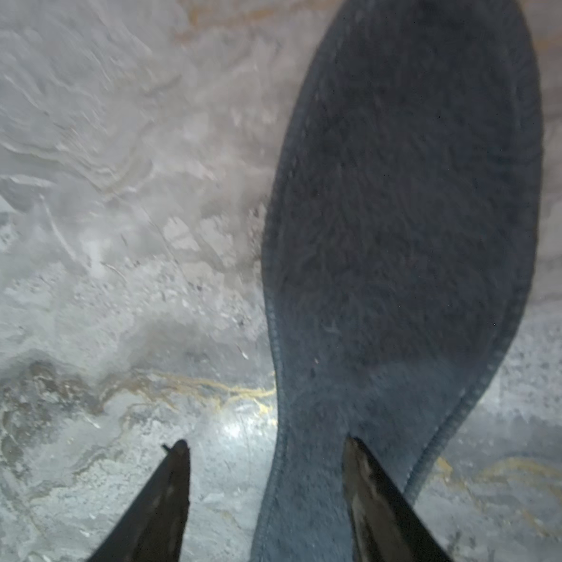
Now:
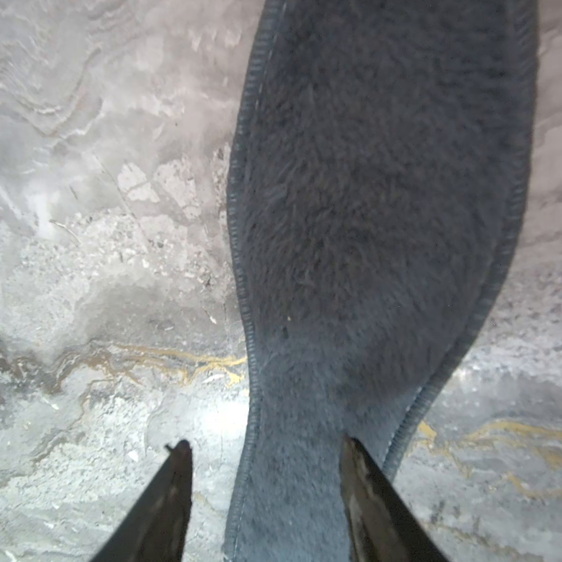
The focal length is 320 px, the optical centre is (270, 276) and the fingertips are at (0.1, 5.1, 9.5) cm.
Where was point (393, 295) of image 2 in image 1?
[412, 344]
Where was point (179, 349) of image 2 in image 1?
[213, 379]
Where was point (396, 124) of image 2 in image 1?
[415, 199]
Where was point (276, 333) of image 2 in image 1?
[304, 372]
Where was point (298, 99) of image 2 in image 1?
[328, 174]
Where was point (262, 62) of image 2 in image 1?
[296, 140]
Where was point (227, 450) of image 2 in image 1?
[254, 474]
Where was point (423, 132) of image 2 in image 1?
[440, 206]
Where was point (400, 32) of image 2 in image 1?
[419, 123]
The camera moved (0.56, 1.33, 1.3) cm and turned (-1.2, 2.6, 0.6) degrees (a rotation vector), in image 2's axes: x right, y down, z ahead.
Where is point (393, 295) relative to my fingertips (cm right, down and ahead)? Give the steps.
In image 1: (412, 344)
Lens distortion: small, but non-square pixels can throw off triangulation
Estimated depth: about 10.2 cm
Right of the camera = (x - centre x) * depth / focal length = (393 - 270) * 10.2 / 320 = 3.9 cm
Down from the camera = (y - centre y) * depth / focal length = (295 - 276) * 10.2 / 320 = 0.6 cm
Offset = (right, down, depth) - fingertips = (3.9, 0.6, 10.2) - (0.1, 5.1, 9.5) = (3.8, -4.5, 0.7) cm
Would the fingertips close on that exact spot? no
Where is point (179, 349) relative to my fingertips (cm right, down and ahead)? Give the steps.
In image 1: (213, 379)
Lens distortion: small
Without the rotation = (213, 379) rotated by (1.2, -2.6, -0.6) degrees = (199, 373)
Parallax in y = 373 - 349 = 24 px
Pixels from centre = 373 - 276 = 97 px
Depth = (focal length * move down - pixels from centre * move ahead) / parallax = (320 * 1.33 - 97 * 1.3) / 24 = (425.6 - 126.1) / 24 = 299.5 / 24 = 12.5 cm
Right of the camera: about -3.6 cm
Down from the camera: about 2.6 cm
Offset = (right, down, depth) - fingertips = (-3.6, 2.6, 12.5) - (0.1, 5.1, 9.5) = (-3.7, -2.5, 3.0) cm
Would the fingertips close on that exact spot? no
